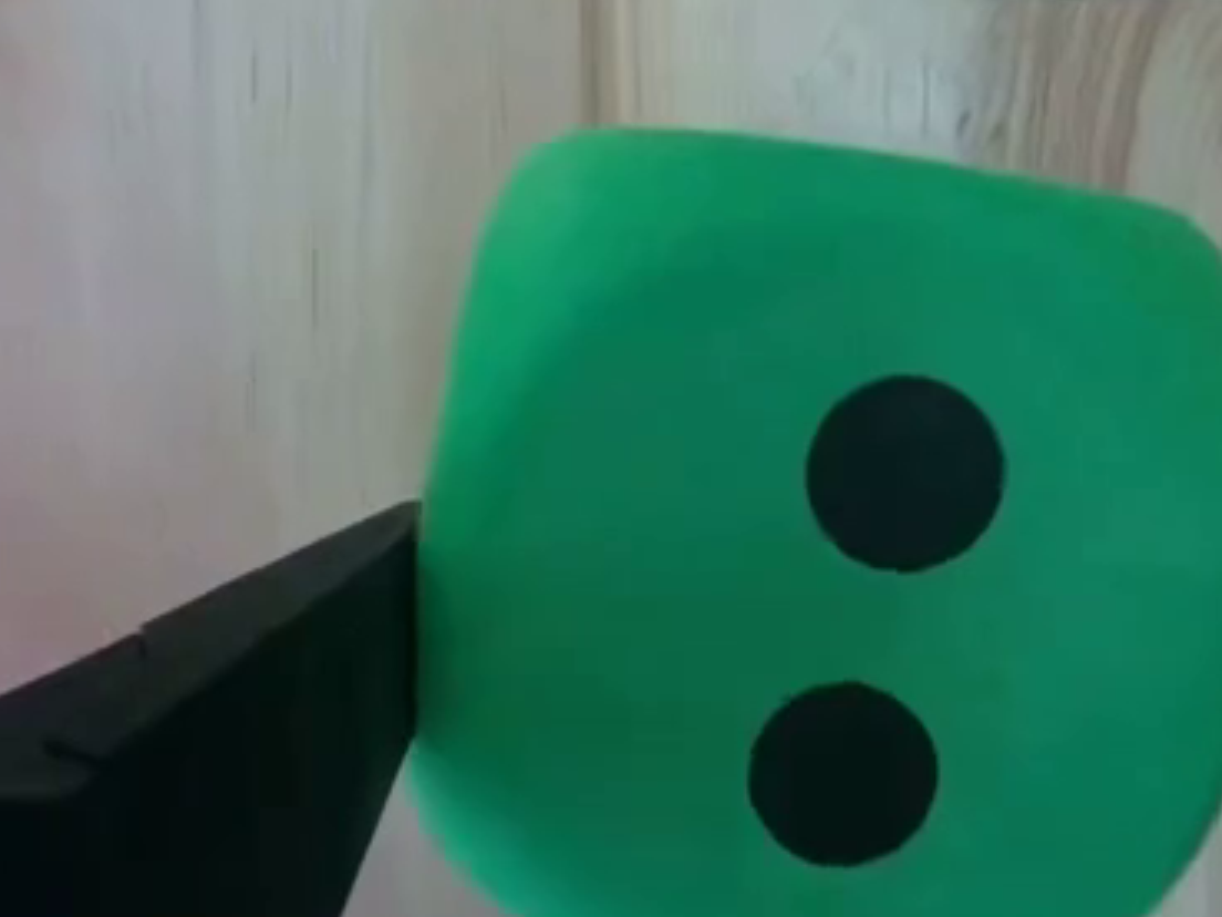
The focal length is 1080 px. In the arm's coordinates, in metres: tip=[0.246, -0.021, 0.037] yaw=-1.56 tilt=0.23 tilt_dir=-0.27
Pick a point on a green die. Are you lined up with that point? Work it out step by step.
Green die: at (851, 519)
Where the gripper would land: (845, 539)
Gap right in the picture ≈ -0.003 m
Gap up in the picture ≈ 0.008 m
Picture right, in the arm's axes = (cos(yaw), sin(yaw)) = (cos(-1.56), sin(-1.56)) = (0.011, -1.000)
Picture up, in the arm's axes = (-sin(yaw), cos(yaw)) = (1.000, 0.011)
Move = gap right · picture right + gap up · picture up = -0.003 · (0.011, -1.000) + 0.008 · (1.000, 0.011) = (0.008, 0.003) m
Target = tip + move = (0.246, -0.021) + (0.008, 0.003) = (0.254, -0.018) m
Distance to move = √(0.008² + 0.003²) = 0.009 m
Lined up (within 0.02 m)? 0.009 < 0.02, so yes
